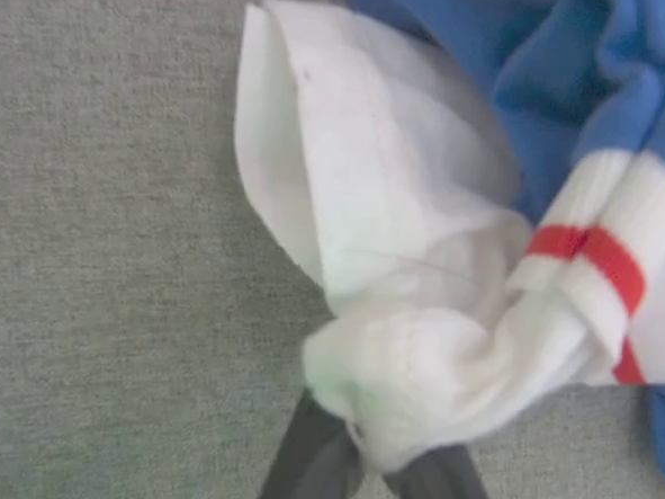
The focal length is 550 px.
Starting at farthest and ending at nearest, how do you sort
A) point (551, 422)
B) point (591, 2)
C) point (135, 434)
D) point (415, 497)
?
point (551, 422) > point (135, 434) > point (591, 2) > point (415, 497)

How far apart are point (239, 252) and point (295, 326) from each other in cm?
2.2

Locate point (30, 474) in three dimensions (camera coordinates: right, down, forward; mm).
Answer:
(-65, 49, 116)

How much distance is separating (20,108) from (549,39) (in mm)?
106

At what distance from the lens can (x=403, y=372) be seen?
75 mm

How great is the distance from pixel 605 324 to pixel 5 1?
13.2 cm

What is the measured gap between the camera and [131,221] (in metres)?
0.123

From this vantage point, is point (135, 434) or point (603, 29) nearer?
point (603, 29)

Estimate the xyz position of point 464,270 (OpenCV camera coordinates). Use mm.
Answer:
(23, 4, 95)

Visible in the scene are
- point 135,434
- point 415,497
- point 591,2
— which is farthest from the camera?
point 135,434

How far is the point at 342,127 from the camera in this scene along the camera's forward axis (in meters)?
0.099

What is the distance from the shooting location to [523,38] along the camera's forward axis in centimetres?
10.5

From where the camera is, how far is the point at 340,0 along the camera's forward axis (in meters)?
0.137

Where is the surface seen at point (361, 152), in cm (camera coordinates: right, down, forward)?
(0.5, -1.7, 9.8)

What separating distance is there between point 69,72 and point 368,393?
0.096 m

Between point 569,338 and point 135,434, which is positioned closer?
point 569,338

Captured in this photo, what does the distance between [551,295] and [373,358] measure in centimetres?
2.7

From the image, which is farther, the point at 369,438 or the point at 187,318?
the point at 187,318

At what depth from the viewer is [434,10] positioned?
11.3 cm

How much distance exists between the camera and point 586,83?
0.314 ft

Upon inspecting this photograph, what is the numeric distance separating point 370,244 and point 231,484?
71 millimetres

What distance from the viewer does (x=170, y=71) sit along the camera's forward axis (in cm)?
12.7

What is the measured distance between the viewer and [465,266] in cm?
9.5
